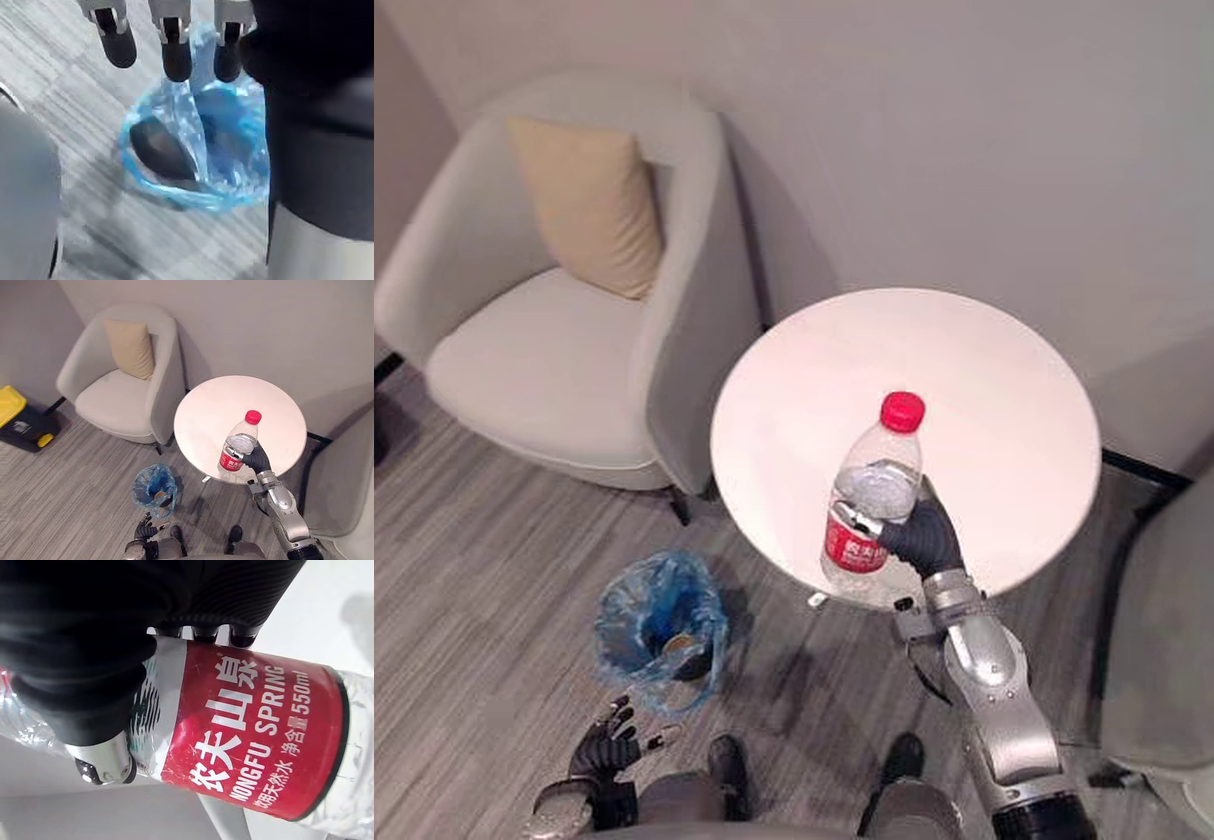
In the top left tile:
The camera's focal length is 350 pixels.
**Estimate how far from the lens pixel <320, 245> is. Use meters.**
Somewhere near 0.073 m.

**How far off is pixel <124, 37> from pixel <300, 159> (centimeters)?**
About 12.1 cm apart.

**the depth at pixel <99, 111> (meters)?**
Pixel <99, 111> sits about 0.615 m away.

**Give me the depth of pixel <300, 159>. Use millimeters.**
I'd say 65 mm.

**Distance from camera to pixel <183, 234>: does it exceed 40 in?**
nope

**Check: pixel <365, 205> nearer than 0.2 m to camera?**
yep

